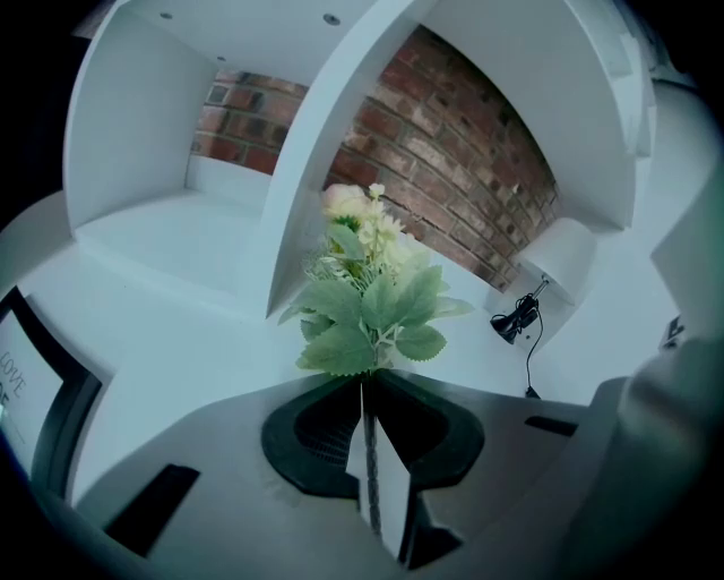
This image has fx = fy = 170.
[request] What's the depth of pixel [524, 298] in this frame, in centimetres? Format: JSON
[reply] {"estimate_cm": 37.8}
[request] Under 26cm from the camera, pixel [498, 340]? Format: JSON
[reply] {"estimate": false}
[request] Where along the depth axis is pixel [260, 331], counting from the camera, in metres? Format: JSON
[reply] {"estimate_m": 0.117}
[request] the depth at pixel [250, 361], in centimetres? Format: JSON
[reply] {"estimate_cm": 9.6}
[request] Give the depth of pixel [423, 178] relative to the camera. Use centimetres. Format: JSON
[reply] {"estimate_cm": 34.4}
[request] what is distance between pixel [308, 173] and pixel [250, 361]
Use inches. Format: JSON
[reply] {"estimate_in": 4.9}
